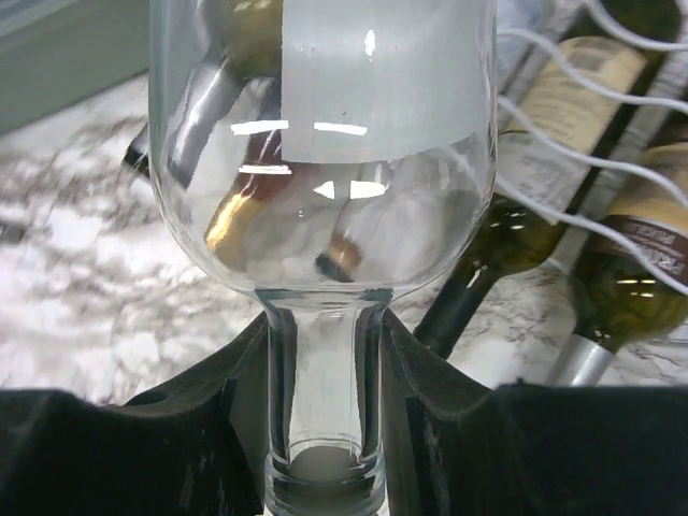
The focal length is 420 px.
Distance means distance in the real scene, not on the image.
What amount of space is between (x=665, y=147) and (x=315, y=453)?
30.2 cm

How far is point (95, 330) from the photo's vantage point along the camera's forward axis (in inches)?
14.79

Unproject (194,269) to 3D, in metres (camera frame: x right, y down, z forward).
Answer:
(-0.135, 0.007, 0.372)

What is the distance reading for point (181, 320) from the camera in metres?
0.37

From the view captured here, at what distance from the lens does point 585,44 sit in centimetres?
28.1

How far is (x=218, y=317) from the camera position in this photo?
14.30 inches

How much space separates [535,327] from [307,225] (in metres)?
0.29

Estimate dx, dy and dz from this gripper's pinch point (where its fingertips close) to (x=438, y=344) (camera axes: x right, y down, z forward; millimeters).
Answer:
(66, 36, 133)

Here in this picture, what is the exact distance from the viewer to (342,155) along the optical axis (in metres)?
0.09

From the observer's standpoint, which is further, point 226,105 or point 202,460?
point 226,105

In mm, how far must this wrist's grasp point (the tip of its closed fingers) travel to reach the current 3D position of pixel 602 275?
215

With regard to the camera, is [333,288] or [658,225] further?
[658,225]

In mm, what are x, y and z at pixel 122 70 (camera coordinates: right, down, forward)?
(-210, -178, 388)

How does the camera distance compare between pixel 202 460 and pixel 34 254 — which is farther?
pixel 34 254

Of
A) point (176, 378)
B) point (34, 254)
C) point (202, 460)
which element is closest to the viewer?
point (202, 460)

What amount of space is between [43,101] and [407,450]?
0.47 m

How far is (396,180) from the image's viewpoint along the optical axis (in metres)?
0.10

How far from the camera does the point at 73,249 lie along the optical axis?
1.279 feet

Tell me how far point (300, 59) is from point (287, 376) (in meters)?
0.08

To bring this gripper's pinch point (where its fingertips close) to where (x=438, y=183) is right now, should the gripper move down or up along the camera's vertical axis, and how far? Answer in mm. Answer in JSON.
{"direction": "up", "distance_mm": 39}

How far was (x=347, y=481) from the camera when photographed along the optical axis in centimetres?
11.0

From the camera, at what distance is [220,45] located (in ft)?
0.29

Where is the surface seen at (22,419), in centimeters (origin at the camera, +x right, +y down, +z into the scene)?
(-2.7, 1.3, 3.4)

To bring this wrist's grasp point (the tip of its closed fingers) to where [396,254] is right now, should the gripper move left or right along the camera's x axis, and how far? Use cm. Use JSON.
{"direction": "right", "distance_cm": 1.8}

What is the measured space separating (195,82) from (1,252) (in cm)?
43.0

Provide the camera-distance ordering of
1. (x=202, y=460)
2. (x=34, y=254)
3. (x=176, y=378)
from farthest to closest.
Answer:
(x=34, y=254) > (x=176, y=378) > (x=202, y=460)

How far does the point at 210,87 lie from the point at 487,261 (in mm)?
235
